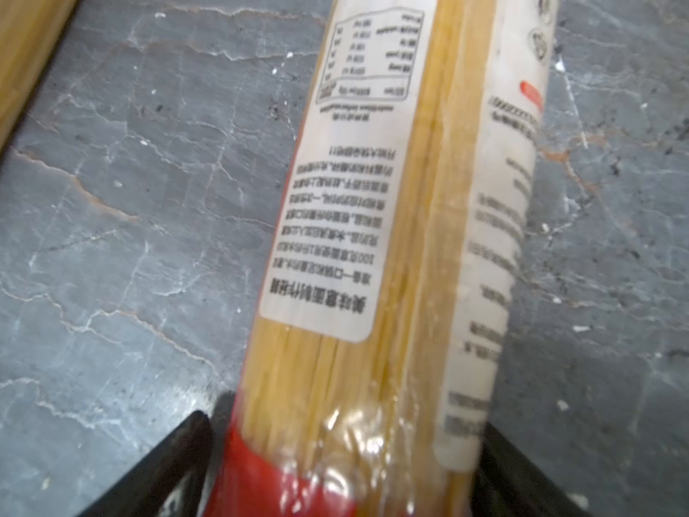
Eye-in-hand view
**Question:** which is deeper the spot at pixel (554, 474) or the spot at pixel (579, 129)
Reply in plain English.
**Answer:** The more distant is the spot at pixel (579, 129).

**Question:** Which is farther away in this picture, the spot at pixel (395, 86) or the spot at pixel (203, 141)? Reply in plain English.
**Answer:** the spot at pixel (203, 141)

**Question:** For this image, is the spot at pixel (11, 482) less than 40 mm away from the camera? Write 1 for yes and 0 for no.
**Answer:** 0

**Question:** What's the depth of the spot at pixel (8, 481) in this frame? Reply in plain English.
**Answer:** I'd say 94 mm.

**Question:** What depth does the camera see the spot at pixel (416, 152) at? Reply in plain English.
**Answer:** I'd estimate 76 mm.

**Question:** Any idea how far the spot at pixel (554, 474) is from the spot at pixel (11, 482)? Reply in plain English.
**Answer:** Roughly 181 mm in a straight line.

